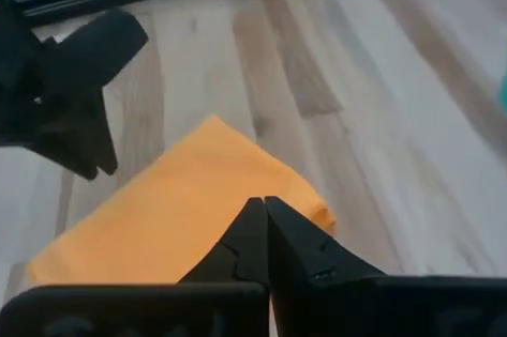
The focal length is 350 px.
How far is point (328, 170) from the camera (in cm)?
29.3
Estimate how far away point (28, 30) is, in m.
0.21
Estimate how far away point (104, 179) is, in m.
0.33
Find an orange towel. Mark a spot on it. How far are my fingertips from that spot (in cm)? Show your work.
Where the fingertips would meet: at (260, 210), depth ≈ 10.9 cm
Orange towel: at (150, 233), depth ≈ 27.5 cm
Ahead = object depth - fingertip depth = 27.5 - 10.9 = 16.6 cm
Right of the fingertips ≈ -7.0 cm
Down from the fingertips ≈ 4.7 cm
Distance = √(ahead² + right² + down²) = √(16.6² + (-7.0)² + 4.7²) = 18.6 cm
